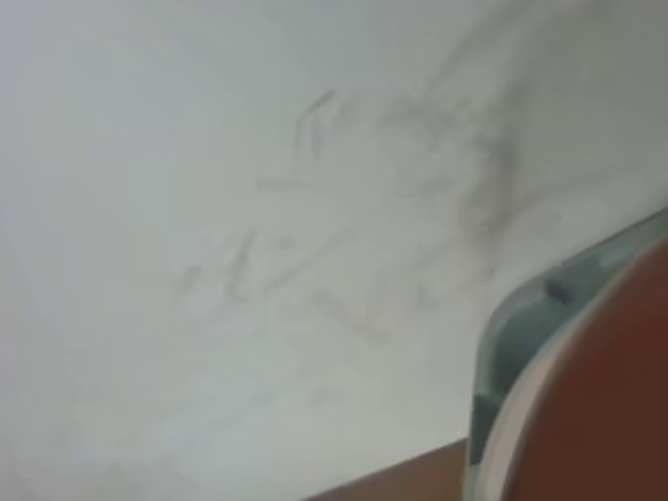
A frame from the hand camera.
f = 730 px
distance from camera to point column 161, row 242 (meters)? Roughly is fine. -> approximately 0.32 m
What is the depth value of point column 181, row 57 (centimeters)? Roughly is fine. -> approximately 23 cm
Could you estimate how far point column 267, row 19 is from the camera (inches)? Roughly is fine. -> approximately 8 in
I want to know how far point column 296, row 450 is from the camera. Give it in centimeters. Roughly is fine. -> approximately 52 cm
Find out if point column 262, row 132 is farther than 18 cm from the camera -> yes
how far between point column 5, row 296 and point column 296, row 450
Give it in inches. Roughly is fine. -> approximately 9 in
